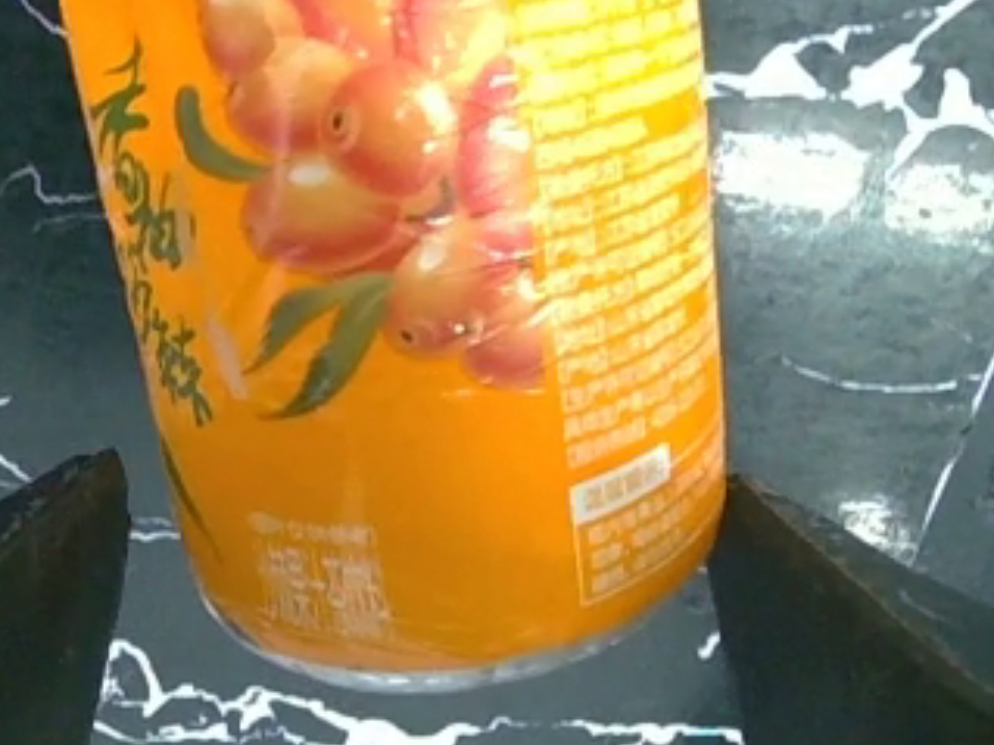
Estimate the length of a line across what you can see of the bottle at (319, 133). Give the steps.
Actual size ≈ 5.6 cm
Edges: (96, 146), (706, 113)
Size in the image = √((706 − 96)² + (146 − 113)²) = 611 px
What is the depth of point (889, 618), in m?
0.097
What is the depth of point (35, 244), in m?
0.174
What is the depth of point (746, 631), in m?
0.130
